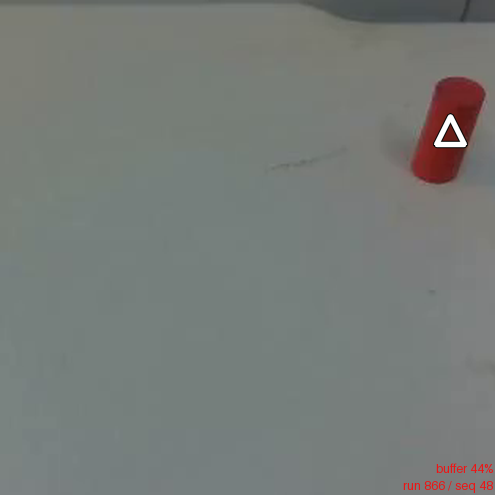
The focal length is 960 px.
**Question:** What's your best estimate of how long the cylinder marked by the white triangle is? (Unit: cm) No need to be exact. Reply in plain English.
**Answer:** At its longest, the cylinder marked by the white triangle measures roughly 7 cm.

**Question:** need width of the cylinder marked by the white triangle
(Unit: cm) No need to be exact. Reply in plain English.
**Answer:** A gripper closing on the cylinder marked by the white triangle needs an opening of about 3 cm.

